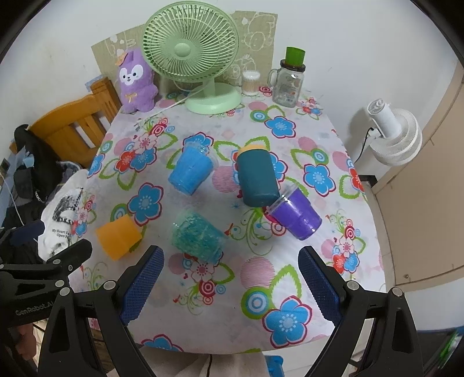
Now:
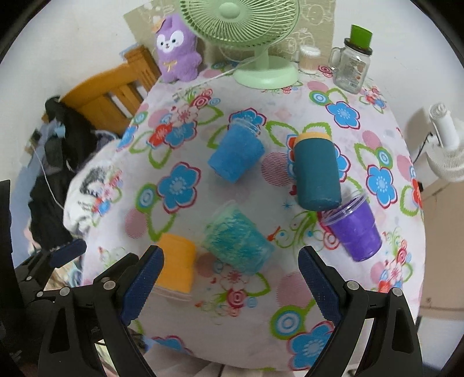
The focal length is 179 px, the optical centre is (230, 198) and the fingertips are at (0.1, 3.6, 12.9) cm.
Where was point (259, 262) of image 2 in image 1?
[218, 249]
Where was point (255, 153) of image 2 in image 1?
[206, 168]
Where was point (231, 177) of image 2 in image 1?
[188, 190]
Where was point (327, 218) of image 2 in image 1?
[268, 209]
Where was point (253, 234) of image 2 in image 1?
[210, 228]
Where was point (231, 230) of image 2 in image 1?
[193, 226]
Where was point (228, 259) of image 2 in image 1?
[193, 250]
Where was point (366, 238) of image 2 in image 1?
[304, 218]
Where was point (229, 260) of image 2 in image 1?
[194, 251]
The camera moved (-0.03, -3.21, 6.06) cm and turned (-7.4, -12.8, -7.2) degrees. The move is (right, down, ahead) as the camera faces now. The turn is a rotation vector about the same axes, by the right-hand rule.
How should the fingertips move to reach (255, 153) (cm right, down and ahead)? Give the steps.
Same point in image 1: (206, 168)
Lens distortion: small
Corrected for the turn = (206, 168) rotated by (7.4, 12.8, 7.2) degrees = (252, 143)
Shift in y = 143 − 153 = -10 px
Pixels from centre = 143 − 198 = -55 px
Depth = (focal length × move down − pixels from centre × move ahead) / shift = (179 × (-3.21) − (-55) × 6.06) / (-10) = (-574.59 − (-333.3)) / (-10) = -241.29 / (-10) = 24.1 cm
Right of the camera = (x − centre x) × depth / focal length = (255 − 230) × 24.1 / 179 = 3.4 cm
Down from the camera = (y − centre y) × depth / focal length = (153 − 198) × 24.1 / 179 = -6.1 cm
Offset = (right, down, depth) − fingertips = (3.4, -6.1, 24.1) − (0.1, 3.6, 12.9) = (3.3, -9.7, 11.2) cm
Would the fingertips close on that exact spot? no
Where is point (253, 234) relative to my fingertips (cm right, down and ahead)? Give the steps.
Same point in image 1: (210, 228)
Lens distortion: small
Corrected for the turn = (210, 228) rotated by (7.4, 12.8, 7.2) degrees = (248, 204)
Shift in y = 204 − 234 = -30 px
Pixels from centre = 204 − 198 = 6 px
Depth = (focal length × move down − pixels from centre × move ahead) / shift = (179 × (-3.21) − 6 × 6.06) / (-30) = (-574.59 − 36.36) / (-30) = -610.95 / (-30) = 20.4 cm
Right of the camera = (x − centre x) × depth / focal length = (253 − 230) × 20.4 / 179 = 2.6 cm
Down from the camera = (y − centre y) × depth / focal length = (234 − 198) × 20.4 / 179 = 4.1 cm
Offset = (right, down, depth) − fingertips = (2.6, 4.1, 20.4) − (0.1, 3.6, 12.9) = (2.5, 0.5, 7.5) cm
Would the fingertips close on that exact spot? no
